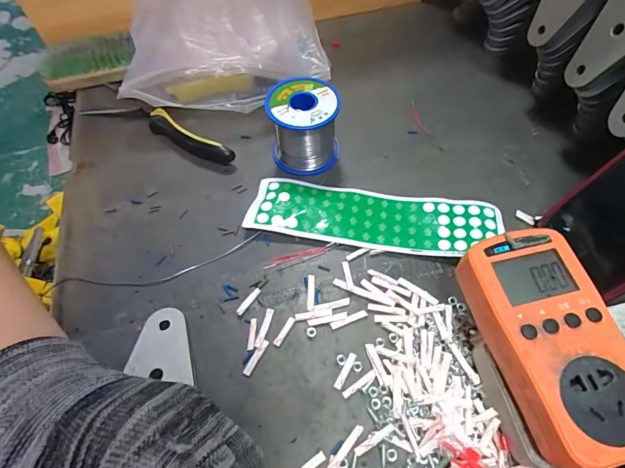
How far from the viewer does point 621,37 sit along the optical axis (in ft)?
0.998

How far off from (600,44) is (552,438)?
1.030 ft

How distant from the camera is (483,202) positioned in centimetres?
34.8

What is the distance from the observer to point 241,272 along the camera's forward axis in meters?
0.329

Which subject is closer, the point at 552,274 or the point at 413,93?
the point at 552,274

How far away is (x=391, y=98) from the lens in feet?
1.405

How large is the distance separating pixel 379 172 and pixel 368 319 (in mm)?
151

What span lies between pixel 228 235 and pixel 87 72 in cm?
28.2

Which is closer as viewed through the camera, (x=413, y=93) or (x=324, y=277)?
(x=324, y=277)

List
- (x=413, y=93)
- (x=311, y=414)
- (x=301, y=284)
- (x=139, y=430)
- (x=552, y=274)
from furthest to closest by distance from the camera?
1. (x=413, y=93)
2. (x=301, y=284)
3. (x=311, y=414)
4. (x=552, y=274)
5. (x=139, y=430)

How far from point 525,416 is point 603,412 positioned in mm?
38

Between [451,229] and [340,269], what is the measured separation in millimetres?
103

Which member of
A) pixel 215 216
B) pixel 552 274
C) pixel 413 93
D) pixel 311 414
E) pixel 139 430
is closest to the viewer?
pixel 139 430

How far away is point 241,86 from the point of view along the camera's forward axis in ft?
1.393

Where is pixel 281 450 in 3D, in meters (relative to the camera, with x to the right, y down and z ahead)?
(-0.020, 0.140, 0.258)

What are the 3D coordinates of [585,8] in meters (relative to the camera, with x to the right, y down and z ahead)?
(0.244, -0.202, 0.336)

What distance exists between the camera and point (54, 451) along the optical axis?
15.7 centimetres

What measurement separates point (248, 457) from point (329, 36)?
0.487 meters

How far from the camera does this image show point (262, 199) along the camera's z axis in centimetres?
35.9

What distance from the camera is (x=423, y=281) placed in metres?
0.316

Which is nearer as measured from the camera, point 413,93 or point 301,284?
point 301,284

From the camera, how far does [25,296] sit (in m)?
0.248

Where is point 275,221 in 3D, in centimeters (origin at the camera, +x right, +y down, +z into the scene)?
(-3.2, -1.1, 34.4)
